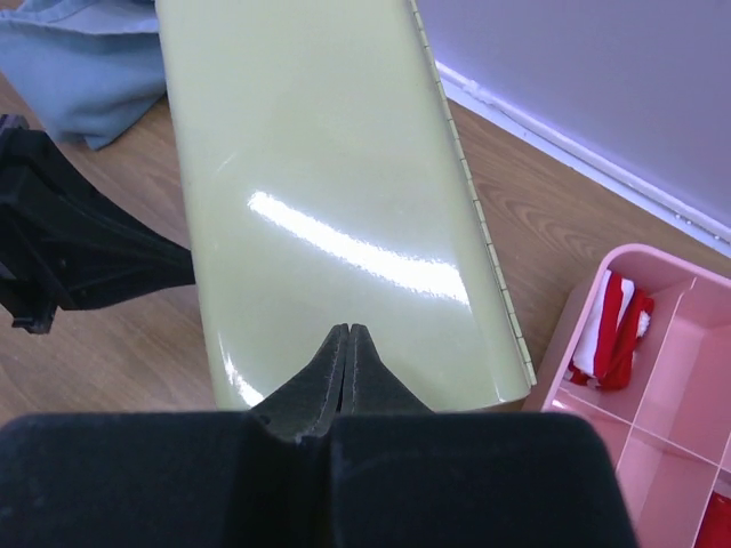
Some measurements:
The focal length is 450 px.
Find the depth of the spot at pixel x=532, y=78. No need to be exact.
40 centimetres
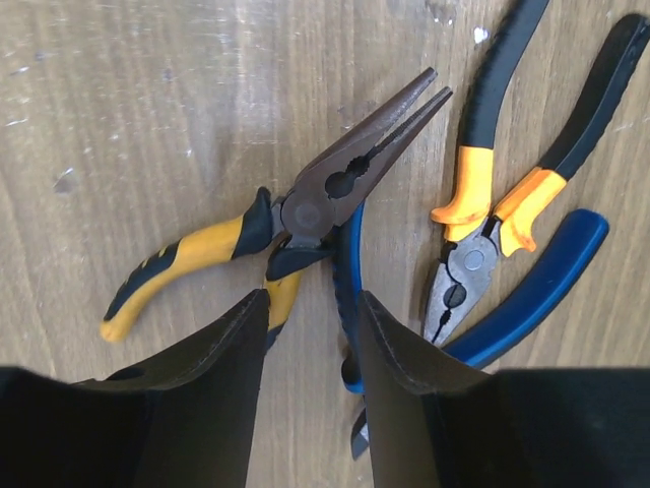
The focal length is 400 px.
Find the depth of the spot at pixel x=201, y=358. No need to be exact.
8 centimetres
